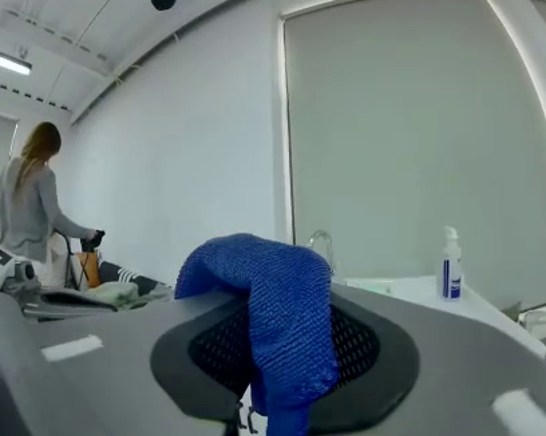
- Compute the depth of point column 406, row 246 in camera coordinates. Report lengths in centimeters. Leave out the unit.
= 83.1
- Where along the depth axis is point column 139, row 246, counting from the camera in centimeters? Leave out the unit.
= 145.1
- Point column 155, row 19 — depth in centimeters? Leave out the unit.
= 117.0
